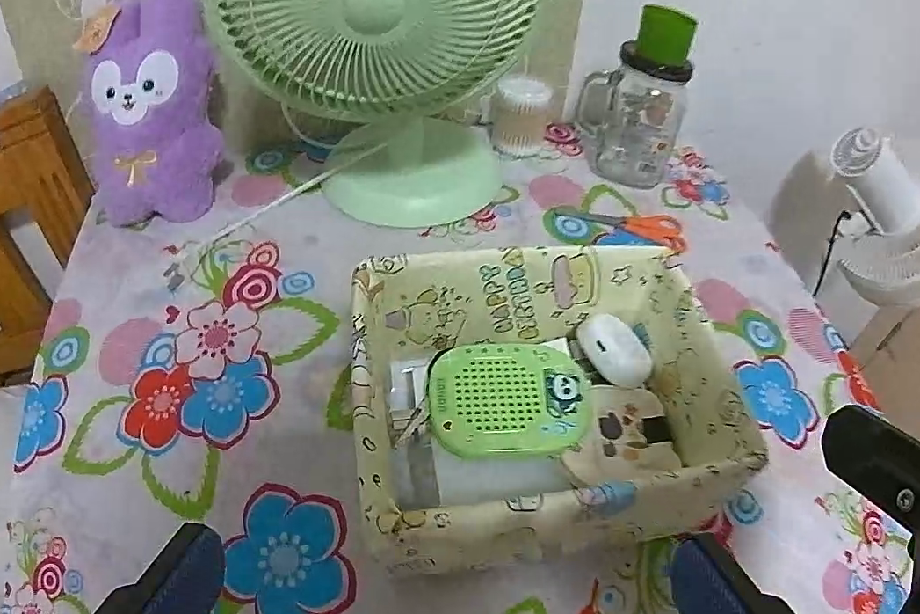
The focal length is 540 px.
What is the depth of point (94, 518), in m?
0.297
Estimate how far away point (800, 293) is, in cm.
44.3
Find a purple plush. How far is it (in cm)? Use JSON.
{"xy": [147, 78], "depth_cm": 36.7}
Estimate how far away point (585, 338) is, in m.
0.326
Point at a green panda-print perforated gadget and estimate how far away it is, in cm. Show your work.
Position in the image: (498, 399)
Endpoints: (428, 401), (589, 401)
Size in pixels = 589 − 428 = 161 px
True size ≈ 9.1 cm
Distance from the camera = focal length × true size ÷ size in pixels = 540 × 9.1 ÷ 161 = 30.5 cm
